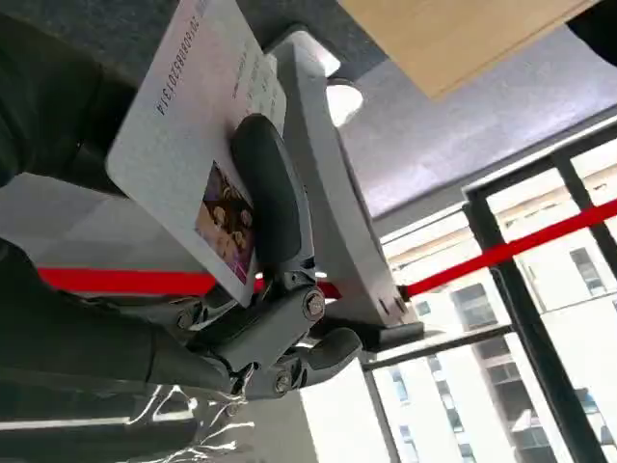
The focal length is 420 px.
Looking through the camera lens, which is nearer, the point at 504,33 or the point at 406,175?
the point at 504,33

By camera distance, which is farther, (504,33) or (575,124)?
(575,124)

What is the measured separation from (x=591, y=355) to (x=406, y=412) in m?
1.40

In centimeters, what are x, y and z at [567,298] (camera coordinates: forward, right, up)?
(289.6, 174.5, -45.4)

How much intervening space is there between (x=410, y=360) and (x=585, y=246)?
152.5 cm

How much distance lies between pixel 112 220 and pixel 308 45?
1427mm

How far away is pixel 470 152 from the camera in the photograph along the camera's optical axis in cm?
275.4

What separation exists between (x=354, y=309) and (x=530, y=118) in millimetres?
2031

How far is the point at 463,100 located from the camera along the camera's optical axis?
2113 millimetres

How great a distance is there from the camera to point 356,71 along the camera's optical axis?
164.6 centimetres

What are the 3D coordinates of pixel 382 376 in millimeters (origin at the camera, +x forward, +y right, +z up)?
(3598, 627, -1246)

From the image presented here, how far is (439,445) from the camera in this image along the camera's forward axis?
325.3 cm

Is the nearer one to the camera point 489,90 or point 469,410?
point 489,90

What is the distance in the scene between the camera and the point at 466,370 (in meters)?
3.23

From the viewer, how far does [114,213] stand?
211.3 centimetres

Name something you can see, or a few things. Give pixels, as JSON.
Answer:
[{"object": "white card", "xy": [188, 135]}]

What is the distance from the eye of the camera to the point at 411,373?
3465 mm

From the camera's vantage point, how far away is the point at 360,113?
1940 mm
